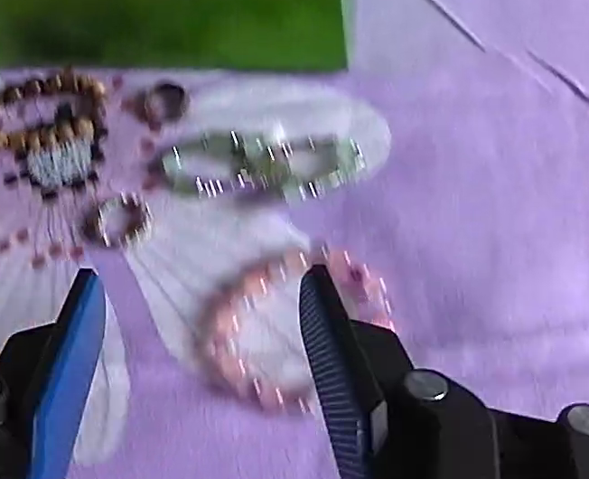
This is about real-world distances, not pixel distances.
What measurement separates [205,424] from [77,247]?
85mm

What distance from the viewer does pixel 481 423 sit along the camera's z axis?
0.076 metres

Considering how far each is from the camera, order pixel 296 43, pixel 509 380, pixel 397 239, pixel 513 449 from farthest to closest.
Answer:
pixel 296 43, pixel 397 239, pixel 509 380, pixel 513 449

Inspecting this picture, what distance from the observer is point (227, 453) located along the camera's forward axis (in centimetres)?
15.9

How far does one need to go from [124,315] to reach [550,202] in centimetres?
15.5

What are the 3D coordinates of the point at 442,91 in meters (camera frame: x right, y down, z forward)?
(0.062, -0.058, 0.217)

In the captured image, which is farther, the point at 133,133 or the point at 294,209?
the point at 133,133

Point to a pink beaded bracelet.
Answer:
(278, 340)

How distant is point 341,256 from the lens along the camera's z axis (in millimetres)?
186

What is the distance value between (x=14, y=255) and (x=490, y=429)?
189 mm

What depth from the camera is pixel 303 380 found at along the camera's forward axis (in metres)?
0.168

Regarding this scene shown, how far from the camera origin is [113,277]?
0.192 m

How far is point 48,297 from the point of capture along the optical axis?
0.191 meters

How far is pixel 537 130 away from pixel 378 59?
7.5cm

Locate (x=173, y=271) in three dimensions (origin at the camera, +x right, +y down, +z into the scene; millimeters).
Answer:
(-42, 12, 191)

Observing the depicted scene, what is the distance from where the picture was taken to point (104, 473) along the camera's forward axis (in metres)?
0.158

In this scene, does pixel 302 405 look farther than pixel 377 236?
No

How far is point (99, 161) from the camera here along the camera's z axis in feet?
0.719
